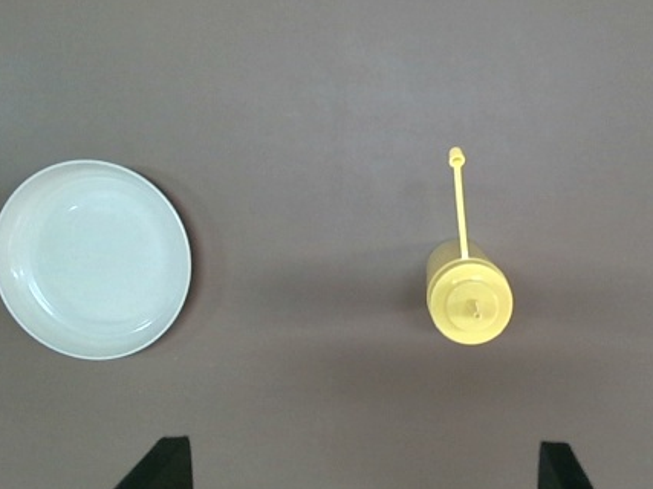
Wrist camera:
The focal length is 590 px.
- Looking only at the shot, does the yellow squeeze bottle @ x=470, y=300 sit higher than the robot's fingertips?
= yes
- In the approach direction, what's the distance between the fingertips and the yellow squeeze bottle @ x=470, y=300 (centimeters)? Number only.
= 26.2
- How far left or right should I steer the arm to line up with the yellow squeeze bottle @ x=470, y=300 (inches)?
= right 2.3
